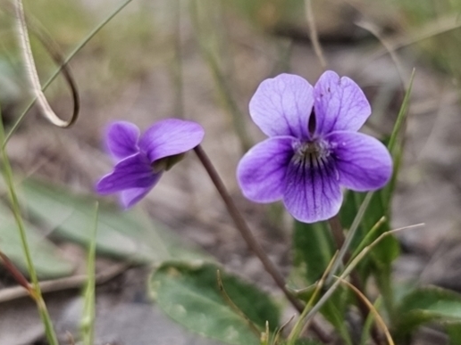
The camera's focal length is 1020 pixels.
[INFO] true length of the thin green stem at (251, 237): 0.033 m
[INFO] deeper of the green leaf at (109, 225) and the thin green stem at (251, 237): the green leaf
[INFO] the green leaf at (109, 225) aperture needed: 0.009 m
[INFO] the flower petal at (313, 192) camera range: 0.132 m
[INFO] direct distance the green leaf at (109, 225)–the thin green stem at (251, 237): 0.051 m
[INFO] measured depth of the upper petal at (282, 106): 0.132 m
